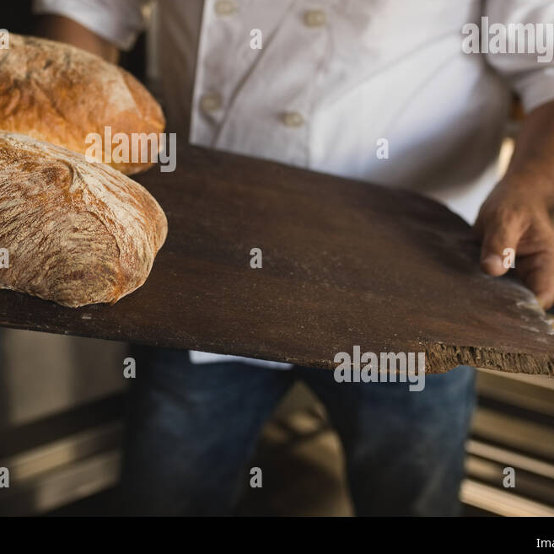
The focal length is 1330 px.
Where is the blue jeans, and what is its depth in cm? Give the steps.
Pixel: (232, 419)
Endpoints: (130, 432), (465, 438)
Size in the image = sqrt((465 - 130)^2 + (438 - 432)^2) = 335 px
Physical size: about 36.5 cm
Depth = focal length * physical size / size in the image = 1330 * 36.5 / 335 = 144.9 cm
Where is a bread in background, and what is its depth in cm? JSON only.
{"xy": [0, 84], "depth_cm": 127.6}
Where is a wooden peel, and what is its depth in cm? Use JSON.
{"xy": [186, 292], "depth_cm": 109.3}
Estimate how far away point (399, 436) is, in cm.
140.3
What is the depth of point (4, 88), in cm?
127.3
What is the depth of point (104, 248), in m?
1.060
